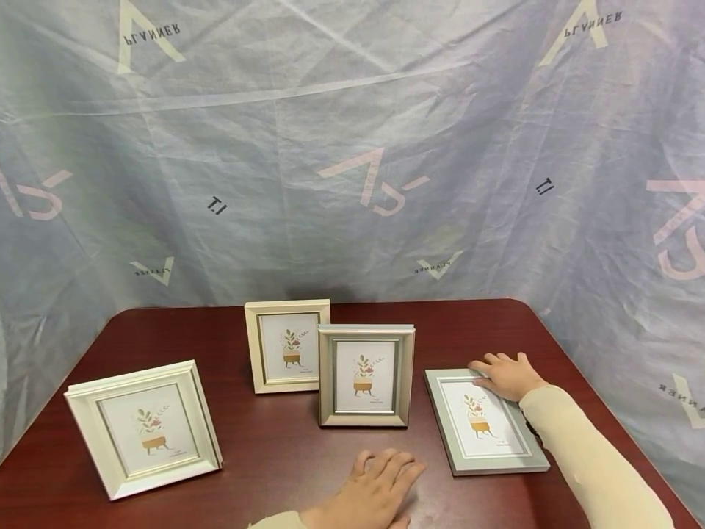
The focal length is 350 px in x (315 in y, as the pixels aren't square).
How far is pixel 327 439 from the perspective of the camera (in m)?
0.57

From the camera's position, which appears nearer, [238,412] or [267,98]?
[267,98]

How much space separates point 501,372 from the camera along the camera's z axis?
59.8 cm

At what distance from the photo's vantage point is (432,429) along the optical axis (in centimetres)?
58.6

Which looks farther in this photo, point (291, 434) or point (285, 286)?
point (285, 286)

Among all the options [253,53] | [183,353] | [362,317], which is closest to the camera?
[253,53]

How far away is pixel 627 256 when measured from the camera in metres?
0.57

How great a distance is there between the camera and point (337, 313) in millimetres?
855

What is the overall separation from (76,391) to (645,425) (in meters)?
0.85

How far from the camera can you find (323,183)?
59.7cm

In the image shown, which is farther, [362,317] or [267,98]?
[362,317]

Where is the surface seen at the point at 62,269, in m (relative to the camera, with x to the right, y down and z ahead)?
(-0.561, 0.012, 0.660)

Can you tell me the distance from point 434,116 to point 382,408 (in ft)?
1.73

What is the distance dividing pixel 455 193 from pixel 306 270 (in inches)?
13.75

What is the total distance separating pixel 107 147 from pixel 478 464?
0.80 m

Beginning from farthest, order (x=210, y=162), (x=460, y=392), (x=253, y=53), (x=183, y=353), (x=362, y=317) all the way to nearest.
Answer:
(x=362, y=317), (x=183, y=353), (x=460, y=392), (x=210, y=162), (x=253, y=53)

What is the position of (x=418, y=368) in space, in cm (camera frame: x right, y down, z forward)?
(13.0, 23.0, 69.2)

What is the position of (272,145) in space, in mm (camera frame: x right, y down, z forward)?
(-126, -207, 544)

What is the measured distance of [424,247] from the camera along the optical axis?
75.6 cm

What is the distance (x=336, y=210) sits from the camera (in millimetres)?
639

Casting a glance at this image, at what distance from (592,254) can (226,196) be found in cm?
69.2

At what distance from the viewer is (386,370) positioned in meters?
0.56

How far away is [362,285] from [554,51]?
0.57 meters
